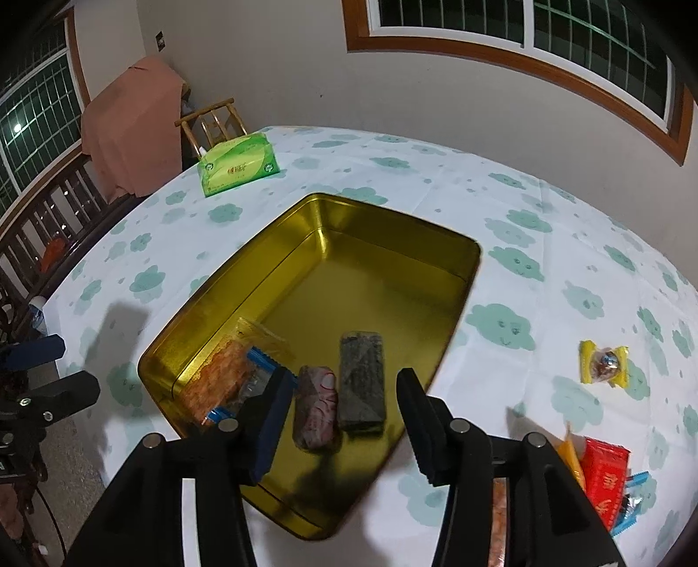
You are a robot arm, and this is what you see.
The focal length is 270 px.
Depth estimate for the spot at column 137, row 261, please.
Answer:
30.9 centimetres
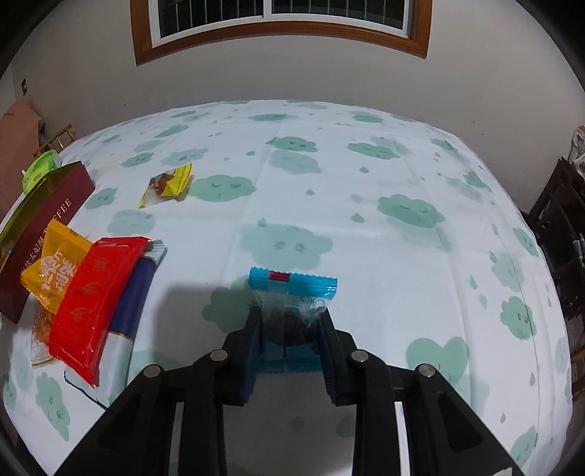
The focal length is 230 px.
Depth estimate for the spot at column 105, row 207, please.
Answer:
19.9 centimetres
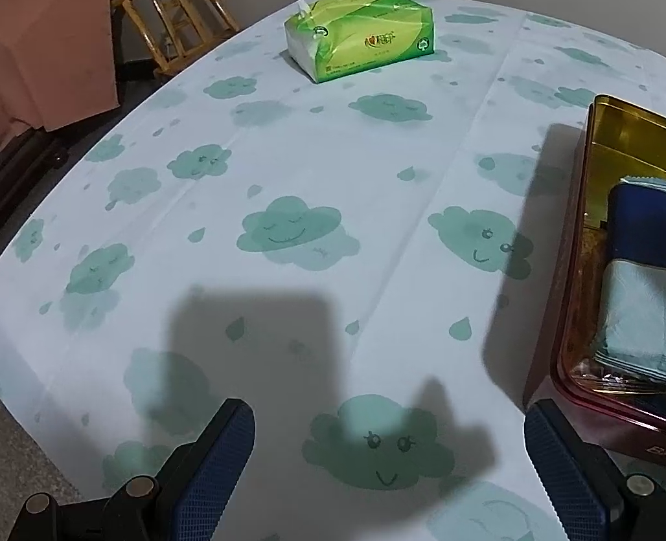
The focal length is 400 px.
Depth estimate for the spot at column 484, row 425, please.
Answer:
16.3 centimetres
